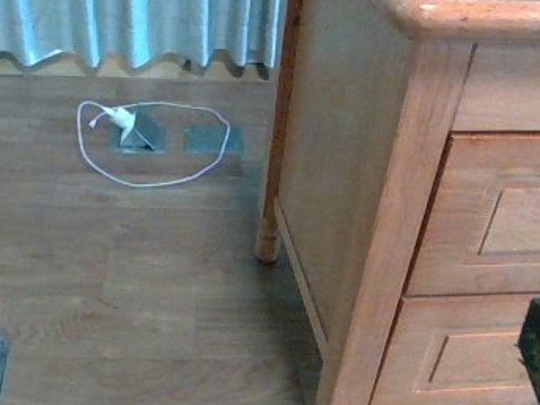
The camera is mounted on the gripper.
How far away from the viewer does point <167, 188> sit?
114.0 cm
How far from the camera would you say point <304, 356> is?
83.7 cm
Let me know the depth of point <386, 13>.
39.6 cm
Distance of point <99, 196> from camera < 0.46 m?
no
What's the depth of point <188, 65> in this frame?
162.9 cm
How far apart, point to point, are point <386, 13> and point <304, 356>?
54.5 cm
